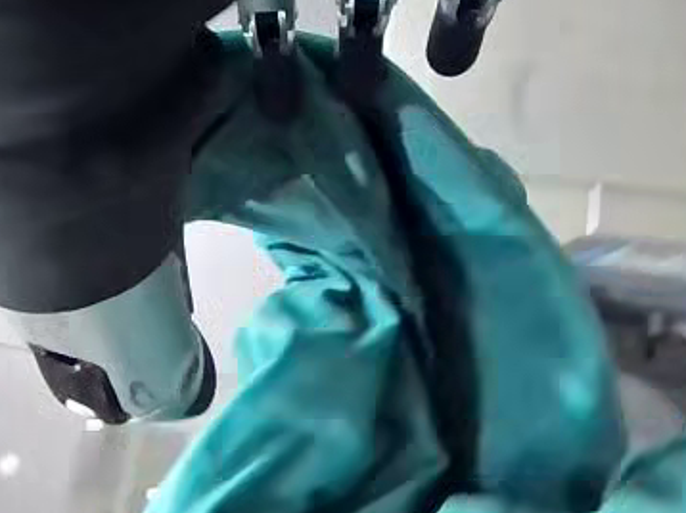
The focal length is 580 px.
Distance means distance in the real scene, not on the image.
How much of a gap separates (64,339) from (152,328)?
0.60 inches

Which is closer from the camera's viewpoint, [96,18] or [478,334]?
[96,18]

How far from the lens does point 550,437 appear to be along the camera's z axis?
138 mm

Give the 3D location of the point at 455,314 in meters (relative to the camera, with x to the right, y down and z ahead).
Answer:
(0.026, 0.014, 0.141)

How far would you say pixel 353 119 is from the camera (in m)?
0.134

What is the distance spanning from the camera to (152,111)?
0.062 m

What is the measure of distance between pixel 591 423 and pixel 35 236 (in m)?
0.123

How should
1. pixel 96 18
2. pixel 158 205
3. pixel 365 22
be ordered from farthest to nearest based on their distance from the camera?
1. pixel 365 22
2. pixel 158 205
3. pixel 96 18

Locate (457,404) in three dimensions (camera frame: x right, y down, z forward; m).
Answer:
(0.027, 0.035, 0.144)

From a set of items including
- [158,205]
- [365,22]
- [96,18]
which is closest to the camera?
[96,18]

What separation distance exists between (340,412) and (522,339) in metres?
0.045

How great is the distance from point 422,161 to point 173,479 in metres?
0.097

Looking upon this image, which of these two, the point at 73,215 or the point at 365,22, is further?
the point at 365,22

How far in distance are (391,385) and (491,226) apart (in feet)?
0.147

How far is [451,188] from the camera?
0.136 meters

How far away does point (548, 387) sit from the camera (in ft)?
0.446

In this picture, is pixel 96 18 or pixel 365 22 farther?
pixel 365 22

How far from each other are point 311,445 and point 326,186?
5.9cm

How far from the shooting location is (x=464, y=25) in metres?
0.135

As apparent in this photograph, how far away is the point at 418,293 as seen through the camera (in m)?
0.142

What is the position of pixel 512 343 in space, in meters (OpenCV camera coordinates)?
(0.038, 0.019, 0.136)

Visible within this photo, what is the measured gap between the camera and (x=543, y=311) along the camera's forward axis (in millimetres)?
131

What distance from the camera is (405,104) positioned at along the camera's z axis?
0.439 feet
